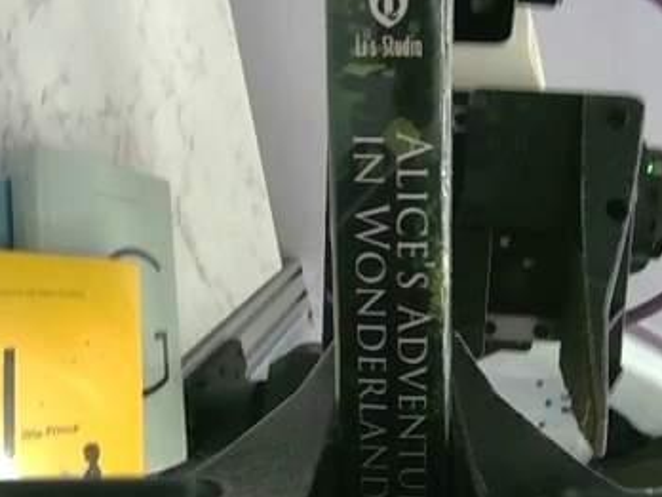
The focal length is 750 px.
<question>Is pixel (461, 278) or is pixel (120, 395) the farther one from the camera?</question>
<answer>Out of pixel (461, 278) and pixel (120, 395), the one further from the camera is pixel (120, 395).</answer>
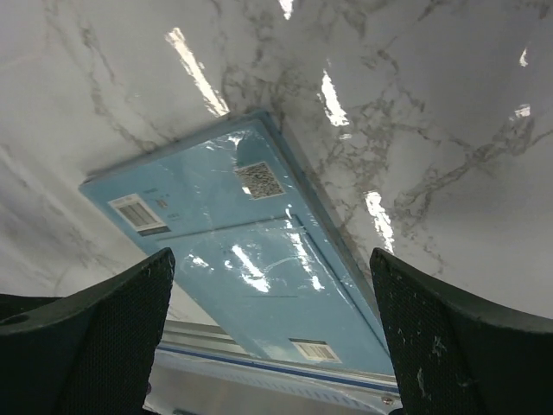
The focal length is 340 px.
<question>Is pixel (80, 181) or is the blue book seen at (251, 251) the farther one from the camera?</question>
<answer>Out of pixel (80, 181) and the blue book seen at (251, 251), the one further from the camera is pixel (80, 181).</answer>
